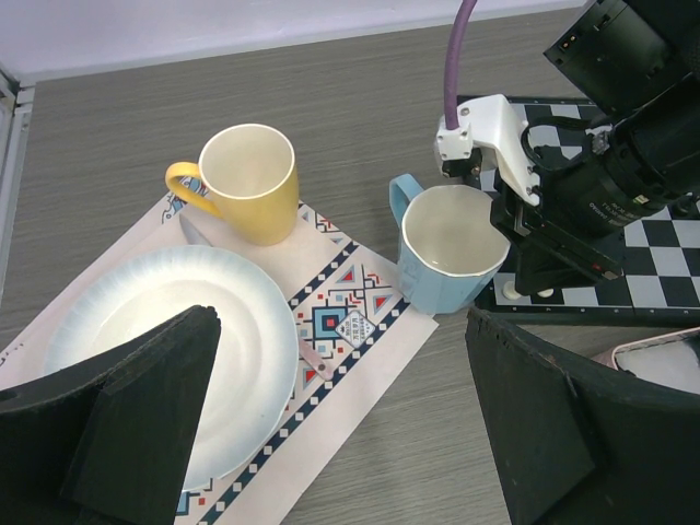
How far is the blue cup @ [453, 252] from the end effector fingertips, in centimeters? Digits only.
27.4
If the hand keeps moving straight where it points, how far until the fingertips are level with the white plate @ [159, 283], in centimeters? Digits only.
16.1
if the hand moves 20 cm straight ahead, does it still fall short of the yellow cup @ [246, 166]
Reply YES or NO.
YES
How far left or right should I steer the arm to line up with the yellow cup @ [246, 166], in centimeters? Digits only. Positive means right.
-9.5
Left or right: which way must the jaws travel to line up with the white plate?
left
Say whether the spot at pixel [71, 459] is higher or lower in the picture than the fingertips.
lower
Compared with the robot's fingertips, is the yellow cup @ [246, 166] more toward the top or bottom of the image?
top
